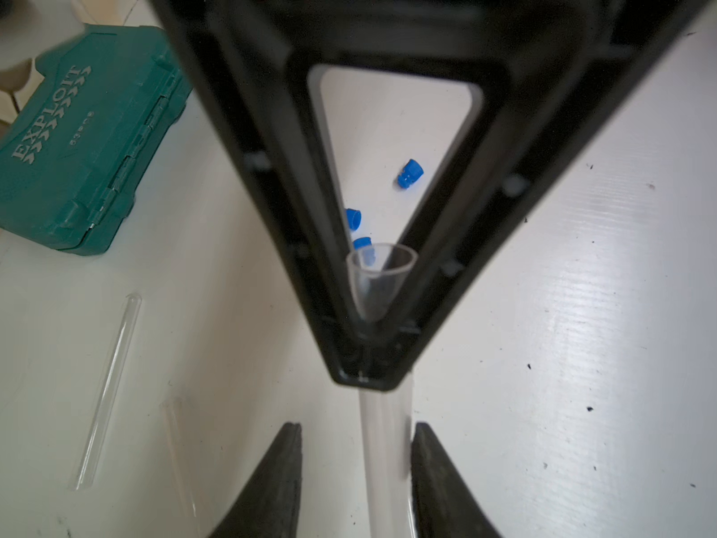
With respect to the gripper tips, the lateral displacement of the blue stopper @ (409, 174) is 46 millimetres right.
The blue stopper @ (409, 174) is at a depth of 259 millimetres.
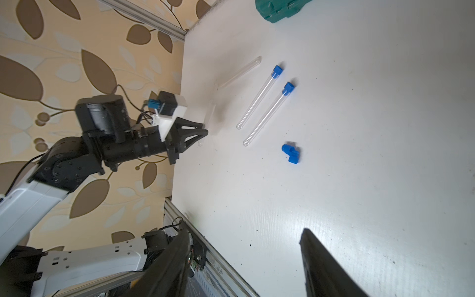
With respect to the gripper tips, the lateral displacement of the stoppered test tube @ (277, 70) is 68 millimetres right.
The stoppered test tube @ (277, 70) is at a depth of 324 millimetres.
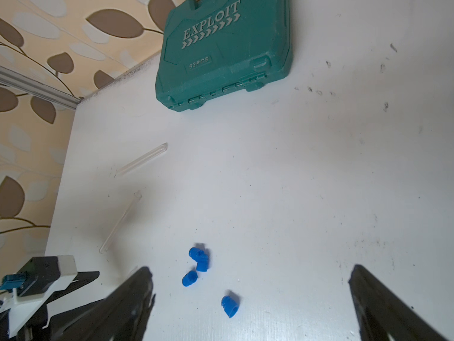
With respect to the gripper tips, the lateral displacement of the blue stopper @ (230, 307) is 21 millimetres left.
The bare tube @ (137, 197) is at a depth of 418 millimetres.
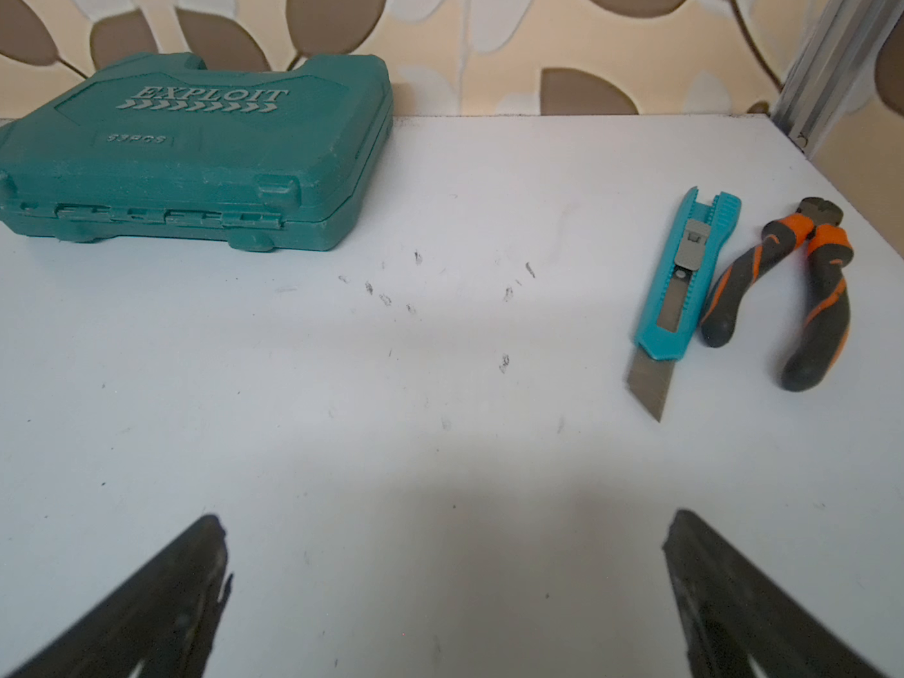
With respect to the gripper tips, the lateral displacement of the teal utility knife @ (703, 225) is 165 millimetres right.
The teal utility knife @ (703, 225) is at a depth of 272 millimetres.
